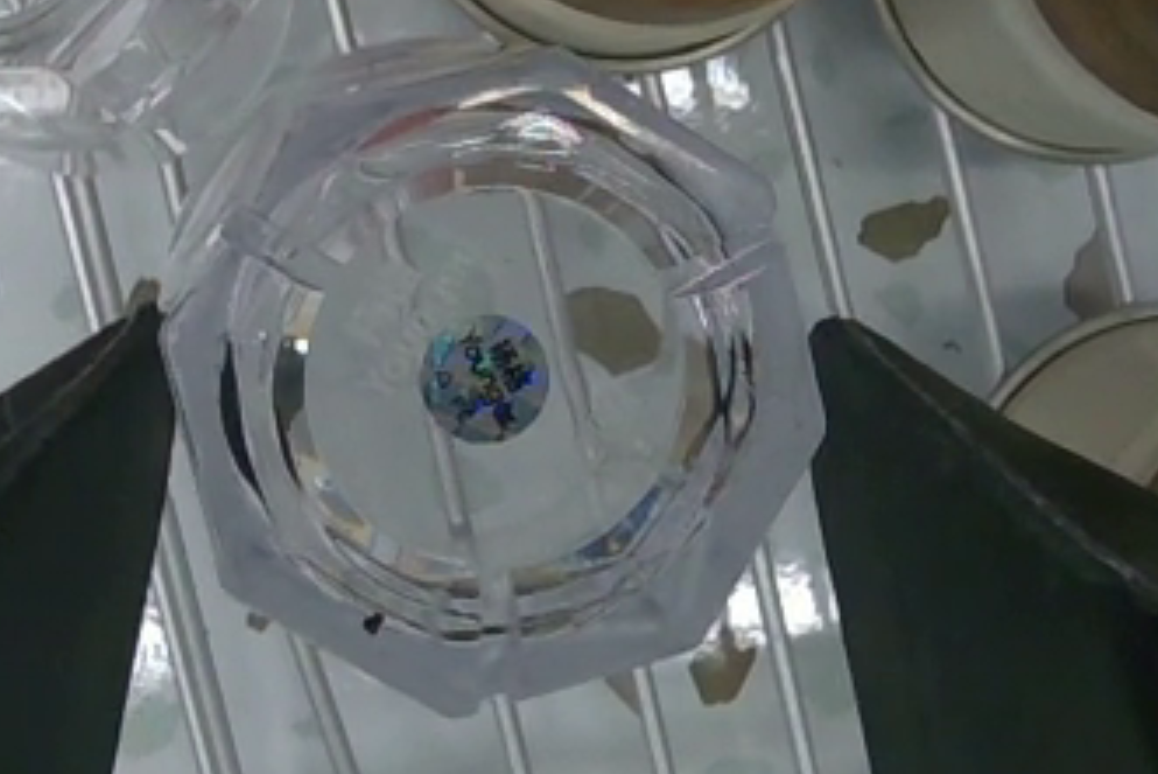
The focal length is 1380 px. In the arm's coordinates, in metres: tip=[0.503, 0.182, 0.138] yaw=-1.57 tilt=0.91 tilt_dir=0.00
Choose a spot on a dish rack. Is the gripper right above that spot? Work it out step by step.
Dish rack: pixel (932, 236)
Spot straight below the gripper: (490, 355)
Offset right in the picture ≈ 0.087 m
Offset up in the picture ≈ 0.013 m
Picture right, in the arm's axes = (cos(yaw), sin(yaw)) = (cos(-1.57), sin(-1.57)) = (0.001, -1.000)
Picture up, in the arm's axes = (-sin(yaw), cos(yaw)) = (1.000, 0.001)
Move = offset right × picture right + offset up × picture up = 0.087 × (0.001, -1.000) + 0.013 × (1.000, 0.001) = (0.013, -0.087) m
New position = tip + move = (0.503, 0.182) + (0.013, -0.087) = (0.516, 0.095) m
Distance to move = √(0.013² + (-0.087)²) = 0.088 m
Lined up (within 0.02 m)? 0.088 ≥ 0.02, so no
